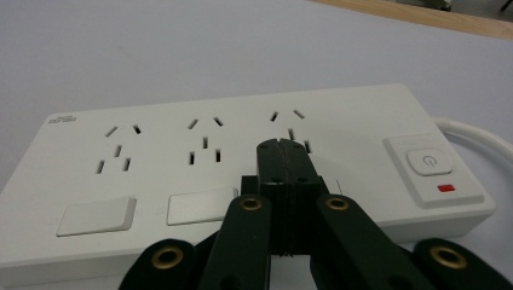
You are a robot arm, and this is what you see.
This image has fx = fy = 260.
**Question:** Distance from the main power button @ (x=430, y=161) to the white power strip @ (x=125, y=180)?
**Answer:** Approximately 0.138 metres.

**Question:** open gripper how much for the main power button @ (x=430, y=161)?
**Answer:** I'd put it at 0.019 metres.

